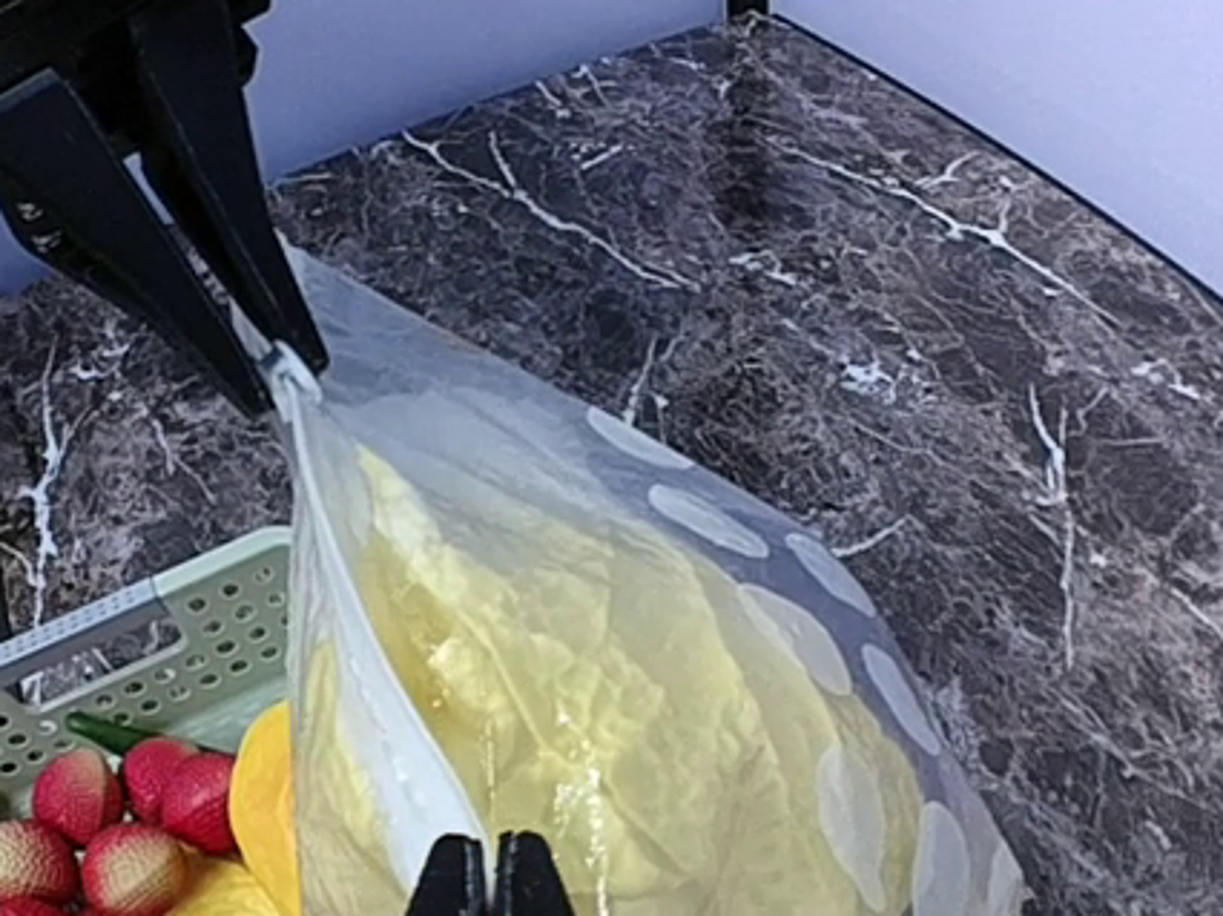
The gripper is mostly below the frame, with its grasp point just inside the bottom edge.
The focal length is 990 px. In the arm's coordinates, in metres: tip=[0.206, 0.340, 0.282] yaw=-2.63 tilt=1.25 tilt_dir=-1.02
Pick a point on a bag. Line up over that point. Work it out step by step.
Bag: pixel (567, 638)
Going straight down, the gripper lands: below the picture
Error right in the picture ≈ 0.008 m
Error up in the picture ≈ 0.045 m
Picture right, in the arm's axes = (cos(yaw), sin(yaw)) = (cos(-2.63), sin(-2.63)) = (-0.872, -0.490)
Picture up, in the arm's axes = (-sin(yaw), cos(yaw)) = (0.490, -0.872)
Move = error right · picture right + error up · picture up = 0.008 · (-0.872, -0.490) + 0.045 · (0.490, -0.872) = (0.015, -0.043) m
Goal = tip + move = (0.206, 0.340) + (0.015, -0.043) = (0.221, 0.297) m
Distance to move = √(0.015² + (-0.043)²) = 0.046 m
Already lined up (within 0.02 m)? 0.046 ≥ 0.02, so no
